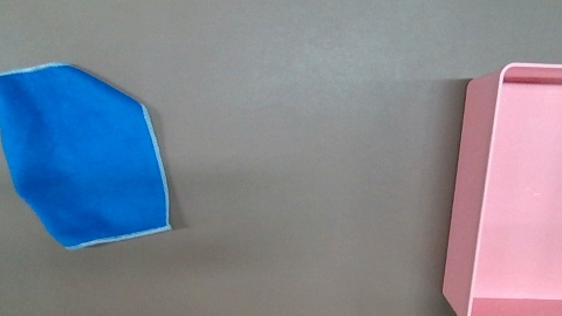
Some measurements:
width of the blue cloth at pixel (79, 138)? I'd say 0.189 metres.
